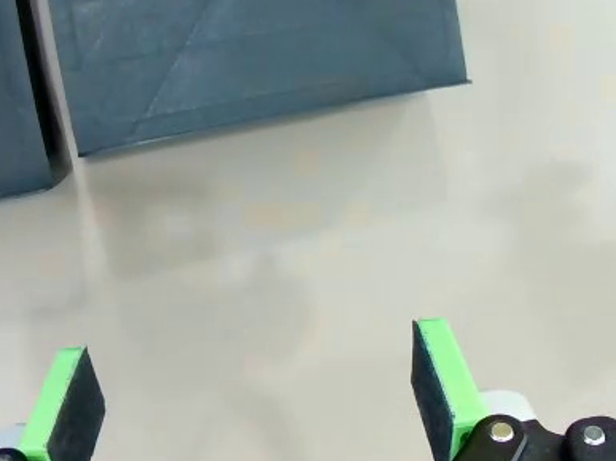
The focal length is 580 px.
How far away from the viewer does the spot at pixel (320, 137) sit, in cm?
35.0
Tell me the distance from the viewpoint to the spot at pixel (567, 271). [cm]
39.6
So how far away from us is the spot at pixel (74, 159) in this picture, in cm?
31.3
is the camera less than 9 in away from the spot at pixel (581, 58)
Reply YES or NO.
NO
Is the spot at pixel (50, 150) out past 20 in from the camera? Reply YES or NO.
NO
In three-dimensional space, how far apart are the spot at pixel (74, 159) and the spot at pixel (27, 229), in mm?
49
